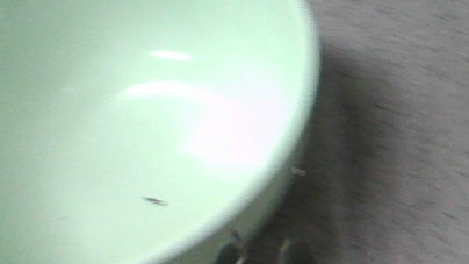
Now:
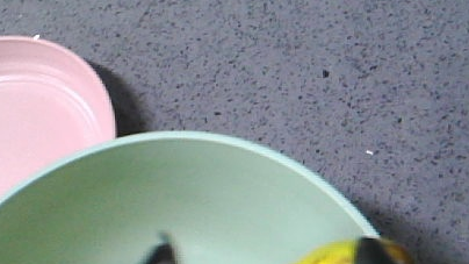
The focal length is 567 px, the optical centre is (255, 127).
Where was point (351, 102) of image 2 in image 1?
out of view
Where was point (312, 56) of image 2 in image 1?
out of view
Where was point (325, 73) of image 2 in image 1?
out of view
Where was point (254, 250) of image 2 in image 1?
[182, 36]
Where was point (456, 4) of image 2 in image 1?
out of view
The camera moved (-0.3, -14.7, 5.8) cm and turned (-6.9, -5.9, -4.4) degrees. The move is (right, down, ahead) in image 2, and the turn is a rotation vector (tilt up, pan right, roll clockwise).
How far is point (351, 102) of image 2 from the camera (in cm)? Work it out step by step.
In image 1: out of view, so can't triangulate
Estimated depth ≈ 33.5 cm
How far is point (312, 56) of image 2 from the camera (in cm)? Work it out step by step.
In image 1: out of view, so can't triangulate
Estimated depth ≈ 35.7 cm
